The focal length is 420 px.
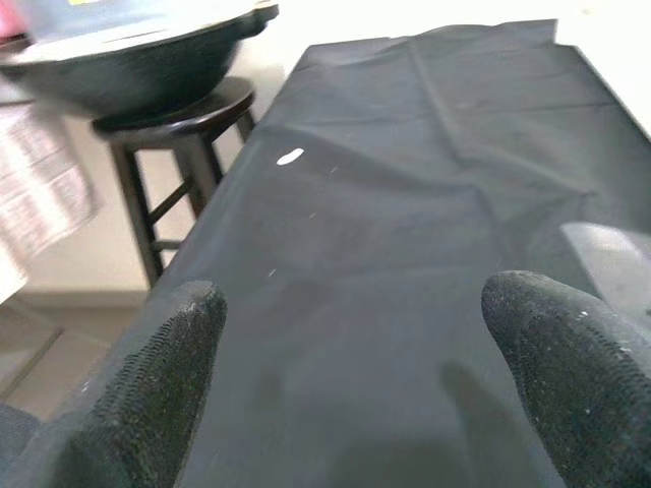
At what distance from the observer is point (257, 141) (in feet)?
1.282

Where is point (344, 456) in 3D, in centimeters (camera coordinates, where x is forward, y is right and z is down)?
(14.3, 0.6, 7.4)

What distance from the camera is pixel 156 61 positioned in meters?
0.498

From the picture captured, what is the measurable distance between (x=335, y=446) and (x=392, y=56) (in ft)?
1.914

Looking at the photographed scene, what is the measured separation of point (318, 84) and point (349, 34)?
27.6cm

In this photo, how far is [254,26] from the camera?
1.881 feet

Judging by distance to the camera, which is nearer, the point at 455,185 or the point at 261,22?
the point at 455,185

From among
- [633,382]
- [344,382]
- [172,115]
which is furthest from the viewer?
[172,115]

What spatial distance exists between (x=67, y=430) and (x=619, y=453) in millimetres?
79

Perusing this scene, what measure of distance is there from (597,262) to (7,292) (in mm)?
717

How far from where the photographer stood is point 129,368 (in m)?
0.065

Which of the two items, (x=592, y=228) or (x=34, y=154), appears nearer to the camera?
(x=592, y=228)

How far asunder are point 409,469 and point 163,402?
0.329 ft

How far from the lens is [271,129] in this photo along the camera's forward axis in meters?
0.412

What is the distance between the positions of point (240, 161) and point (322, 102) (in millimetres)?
155

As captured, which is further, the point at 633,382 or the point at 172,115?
the point at 172,115

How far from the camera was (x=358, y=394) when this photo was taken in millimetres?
162

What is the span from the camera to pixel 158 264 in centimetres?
74.0

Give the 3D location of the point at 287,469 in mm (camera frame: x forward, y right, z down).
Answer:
(142, -14, 78)

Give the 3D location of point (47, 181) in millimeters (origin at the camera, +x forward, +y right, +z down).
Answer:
(662, -453, -100)

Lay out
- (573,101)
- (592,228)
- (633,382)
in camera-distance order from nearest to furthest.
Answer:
(633,382), (592,228), (573,101)

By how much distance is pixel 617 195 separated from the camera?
249 mm

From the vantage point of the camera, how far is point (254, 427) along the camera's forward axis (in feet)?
0.512
